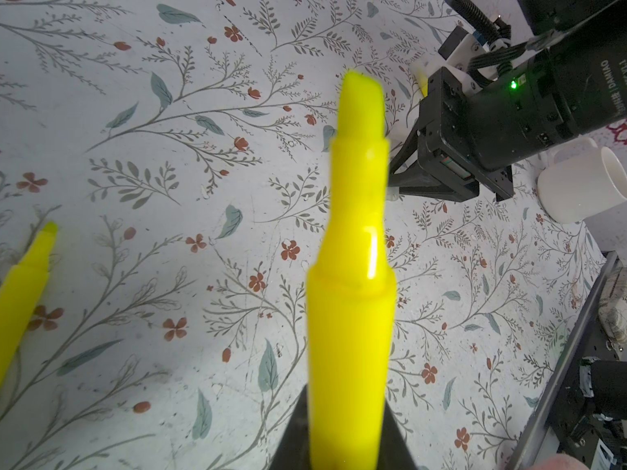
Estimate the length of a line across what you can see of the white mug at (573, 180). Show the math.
True size ≈ 13.3 cm
Opposite edges: (538, 196), (619, 161)
Apparent size = √((619 − 538)² + (196 − 161)²) = 88 px
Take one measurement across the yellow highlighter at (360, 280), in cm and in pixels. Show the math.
True size ≈ 1.6 cm
Opposite edges: (307, 280), (395, 281)
Apparent size = √((395 − 307)² + (281 − 280)²) = 88 px
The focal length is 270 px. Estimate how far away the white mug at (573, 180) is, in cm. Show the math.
Distance = focal length × true size / apparent size = 270 × 13.3 / 88 = 40.8 cm
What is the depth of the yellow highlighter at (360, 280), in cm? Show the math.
Distance = focal length × true size / apparent size = 270 × 1.6 / 88 = 4.9 cm
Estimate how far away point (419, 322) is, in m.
0.257
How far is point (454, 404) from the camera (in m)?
0.252
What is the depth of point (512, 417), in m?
0.284
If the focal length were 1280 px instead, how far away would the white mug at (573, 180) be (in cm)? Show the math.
Distance = focal length × true size / apparent size = 1280 × 13.3 / 88 = 193.5 cm
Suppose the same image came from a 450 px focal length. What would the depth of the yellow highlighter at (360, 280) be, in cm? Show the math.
Distance = focal length × true size / apparent size = 450 × 1.6 / 88 = 8.2 cm
